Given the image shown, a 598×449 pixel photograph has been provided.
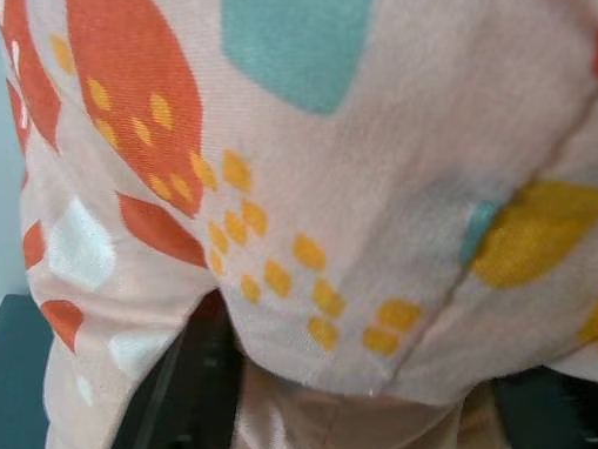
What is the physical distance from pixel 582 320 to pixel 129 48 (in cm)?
7.0

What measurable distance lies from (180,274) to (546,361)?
76 millimetres

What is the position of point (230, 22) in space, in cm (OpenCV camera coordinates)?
(-0.8, -2.2, 5.4)

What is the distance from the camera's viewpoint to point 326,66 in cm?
5.1

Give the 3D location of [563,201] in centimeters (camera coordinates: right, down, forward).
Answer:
(3.0, -0.3, 5.3)

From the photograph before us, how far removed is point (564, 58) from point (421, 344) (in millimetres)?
38

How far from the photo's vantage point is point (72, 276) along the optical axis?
132 millimetres

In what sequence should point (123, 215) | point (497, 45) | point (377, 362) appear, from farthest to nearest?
point (123, 215)
point (377, 362)
point (497, 45)

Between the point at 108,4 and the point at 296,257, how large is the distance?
42mm

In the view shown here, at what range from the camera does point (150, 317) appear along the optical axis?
0.387 ft

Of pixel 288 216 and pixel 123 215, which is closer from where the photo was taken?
pixel 288 216

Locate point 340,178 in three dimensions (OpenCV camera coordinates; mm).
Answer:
(5, -5, 56)

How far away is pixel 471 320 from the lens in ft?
0.199

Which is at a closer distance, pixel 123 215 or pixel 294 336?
pixel 294 336

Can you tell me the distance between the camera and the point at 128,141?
7.6 centimetres

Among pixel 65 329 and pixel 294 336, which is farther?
pixel 65 329

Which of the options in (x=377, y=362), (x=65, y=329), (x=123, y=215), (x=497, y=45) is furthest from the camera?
(x=65, y=329)

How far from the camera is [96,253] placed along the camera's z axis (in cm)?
12.4

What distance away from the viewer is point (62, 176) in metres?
0.123

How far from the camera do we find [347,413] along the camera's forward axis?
9.6 centimetres

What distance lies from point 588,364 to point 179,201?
6.4 centimetres

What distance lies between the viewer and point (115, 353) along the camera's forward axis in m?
0.126

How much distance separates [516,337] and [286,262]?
0.107ft
